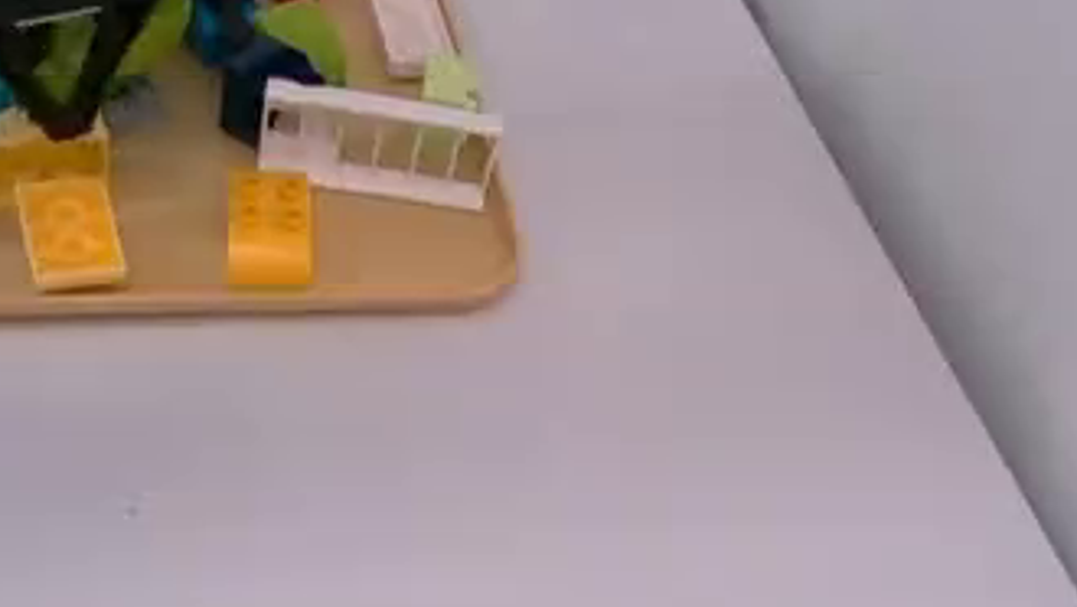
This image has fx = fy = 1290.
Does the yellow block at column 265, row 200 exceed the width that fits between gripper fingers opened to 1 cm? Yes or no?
Yes.
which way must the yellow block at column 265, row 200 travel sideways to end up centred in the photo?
Right.
